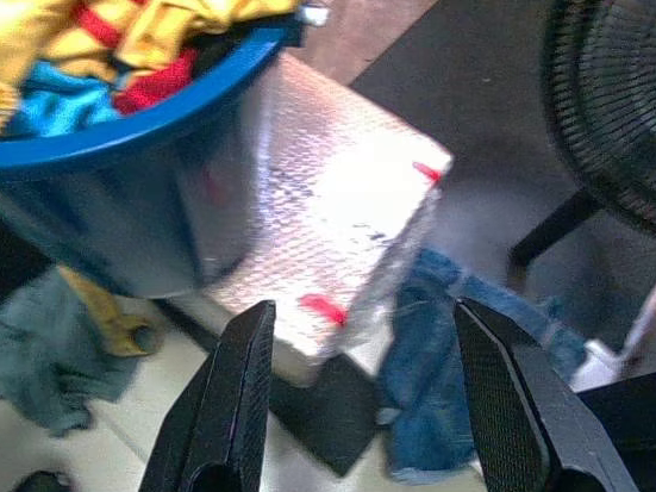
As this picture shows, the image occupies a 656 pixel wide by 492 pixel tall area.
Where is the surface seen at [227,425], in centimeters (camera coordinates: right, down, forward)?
(-1.5, 2.7, 7.3)

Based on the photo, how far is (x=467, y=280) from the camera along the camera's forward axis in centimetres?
67.8

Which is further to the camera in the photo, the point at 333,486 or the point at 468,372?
the point at 333,486

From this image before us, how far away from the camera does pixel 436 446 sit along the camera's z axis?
23.27 inches

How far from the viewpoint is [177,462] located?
6.8 cm

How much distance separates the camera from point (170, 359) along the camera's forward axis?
638 mm

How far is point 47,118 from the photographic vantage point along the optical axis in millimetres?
218

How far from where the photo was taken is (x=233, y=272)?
0.45 meters

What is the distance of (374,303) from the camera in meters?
0.56

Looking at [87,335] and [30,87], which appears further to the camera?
[87,335]

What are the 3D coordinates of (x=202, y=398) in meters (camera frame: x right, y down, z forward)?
(-0.020, 0.025, 0.078)

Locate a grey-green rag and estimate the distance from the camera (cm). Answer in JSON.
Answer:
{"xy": [38, 359], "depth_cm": 60.7}

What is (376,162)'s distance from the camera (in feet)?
1.76

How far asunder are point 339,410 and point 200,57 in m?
0.54

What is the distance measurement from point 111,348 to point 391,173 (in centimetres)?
41.8

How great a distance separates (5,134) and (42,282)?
1.633ft

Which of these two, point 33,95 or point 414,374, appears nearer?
point 33,95

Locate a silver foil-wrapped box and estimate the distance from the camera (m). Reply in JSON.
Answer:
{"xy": [330, 232], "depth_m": 0.500}

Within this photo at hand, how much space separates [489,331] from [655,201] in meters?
0.42
